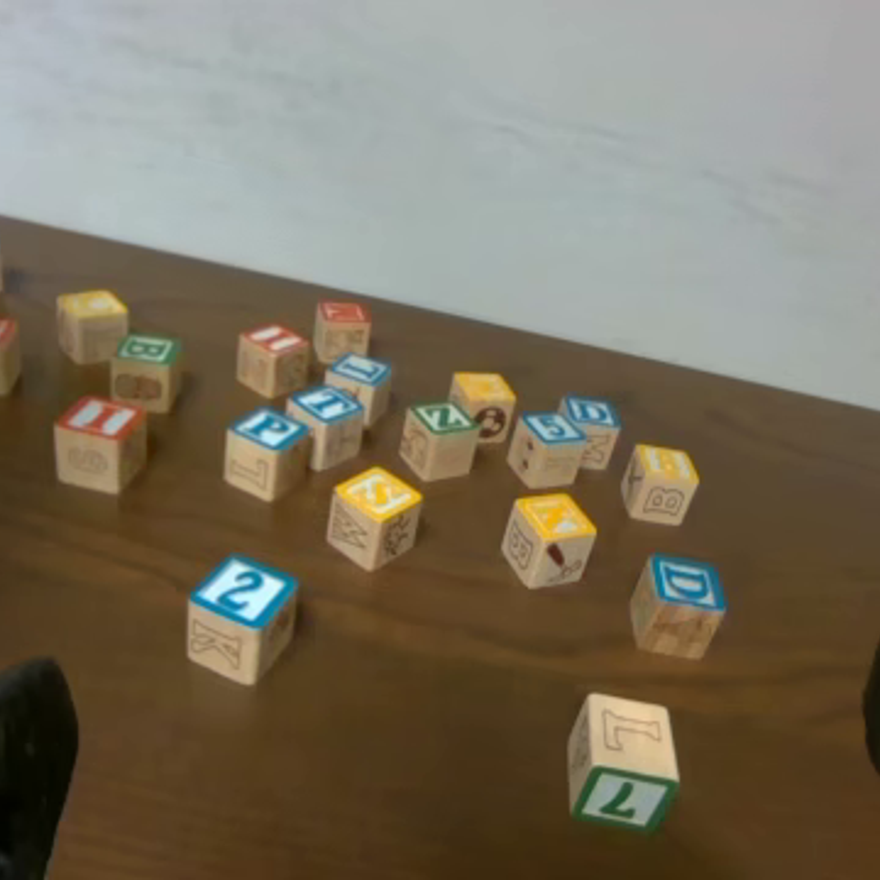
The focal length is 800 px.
Question: Sweeping a vertical line from the image's left edge toward its right, would it reach the yellow-faced cube @ 375,514 before the green-lettered cube @ 624,778?
Answer: yes

Question: If the green-lettered cube @ 624,778 and the yellow-faced cube @ 375,514 swapped places, which way would the green-lettered cube @ 624,778 have to move across the image, right or left?
Answer: left

Question: If you crop this photo a little at a time from the top edge, which of the yellow-faced cube @ 375,514 or the green-lettered cube @ 624,778 gets cut off first?
Answer: the yellow-faced cube

